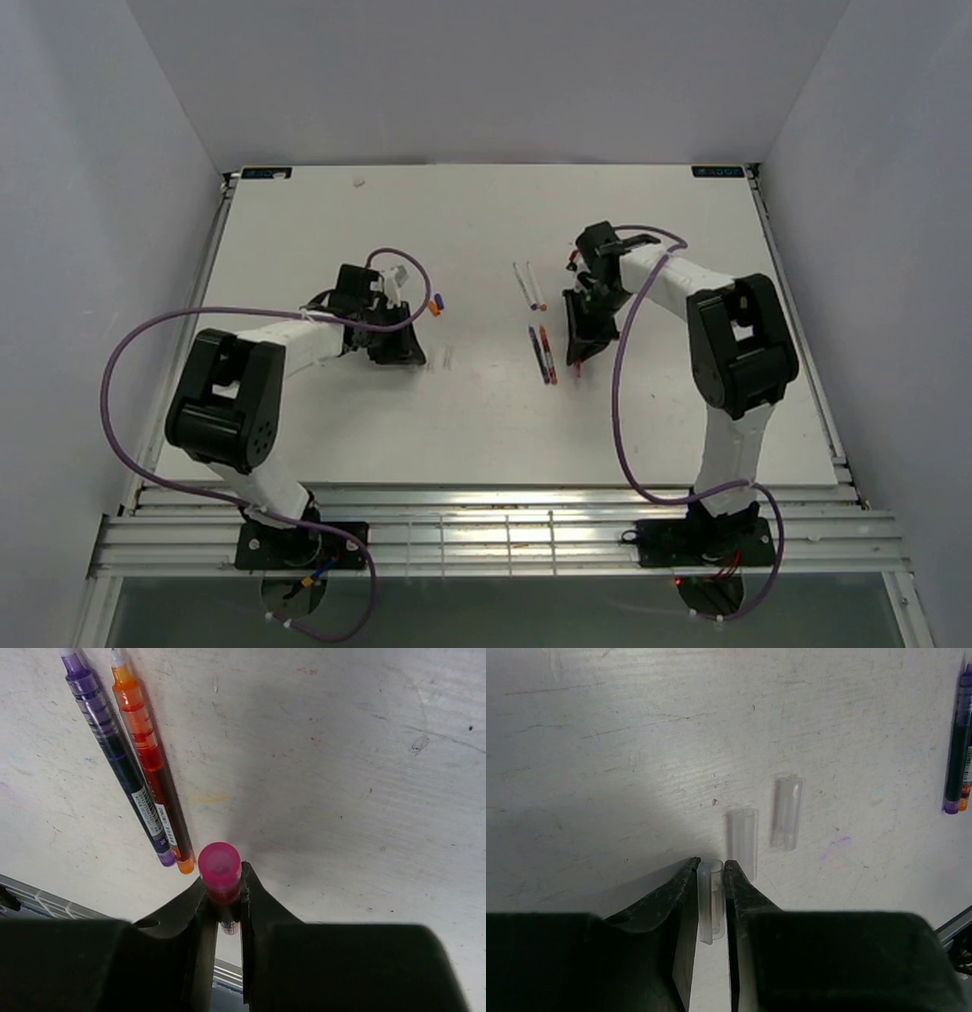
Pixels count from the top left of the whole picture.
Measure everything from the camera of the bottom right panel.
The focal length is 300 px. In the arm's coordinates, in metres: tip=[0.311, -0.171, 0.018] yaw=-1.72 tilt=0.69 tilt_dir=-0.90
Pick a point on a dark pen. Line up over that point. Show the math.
Dark pen: pixel (960, 739)
Spot straight below the gripper: (711, 865)
Offset right in the picture ≈ 0.197 m
Offset up in the picture ≈ 0.053 m
Picture right, in the arm's axes = (cos(yaw), sin(yaw)) = (cos(-1.72), sin(-1.72)) = (-0.149, -0.989)
Picture up, in the arm's axes = (-sin(yaw), cos(yaw)) = (0.989, -0.149)
Move = offset right · picture right + offset up · picture up = 0.197 · (-0.149, -0.989) + 0.053 · (0.989, -0.149) = (0.023, -0.203) m
New position = tip + move = (0.311, -0.171) + (0.023, -0.203) = (0.334, -0.374) m
Length of the move = √(0.023² + (-0.203)²) = 0.204 m
Already lined up (within 0.02 m)? 0.204 ≥ 0.02, so no
